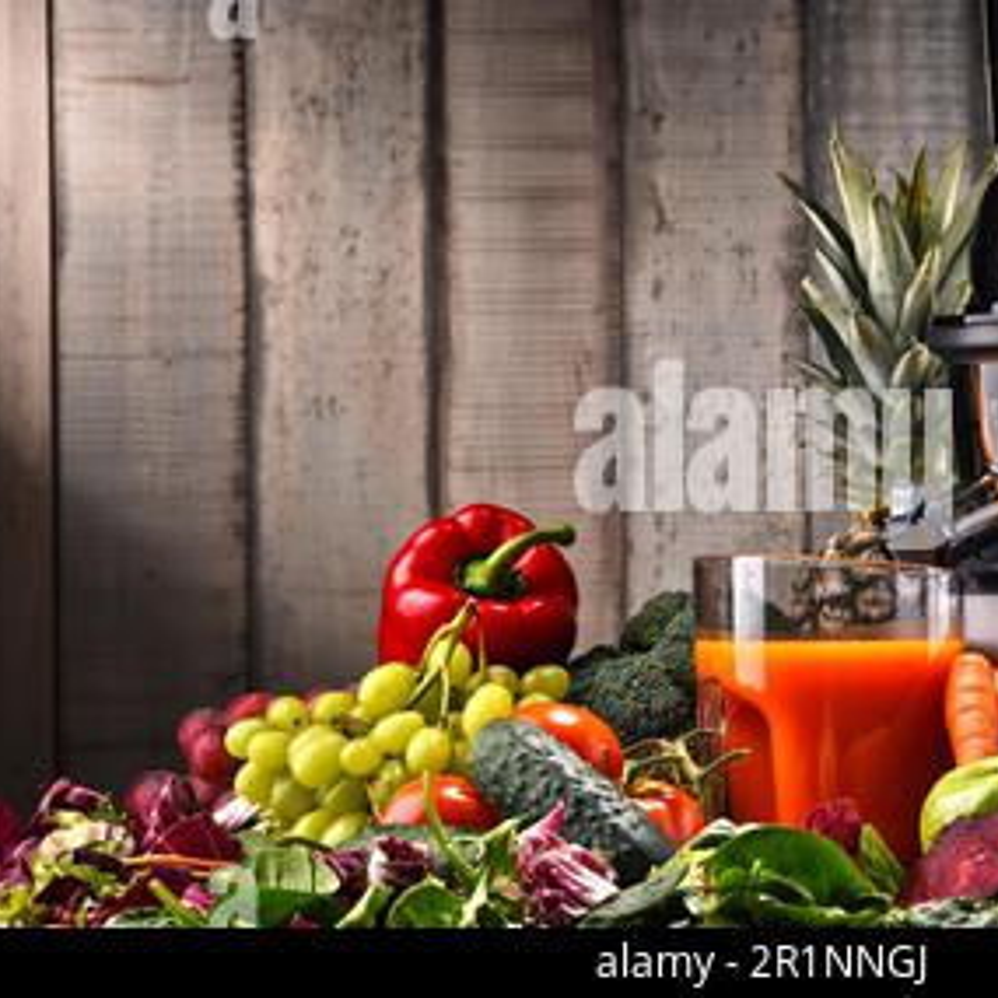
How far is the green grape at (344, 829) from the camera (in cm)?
175.5
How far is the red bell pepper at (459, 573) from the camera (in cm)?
214.3
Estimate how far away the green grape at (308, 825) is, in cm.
177.3
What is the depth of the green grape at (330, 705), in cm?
182.1
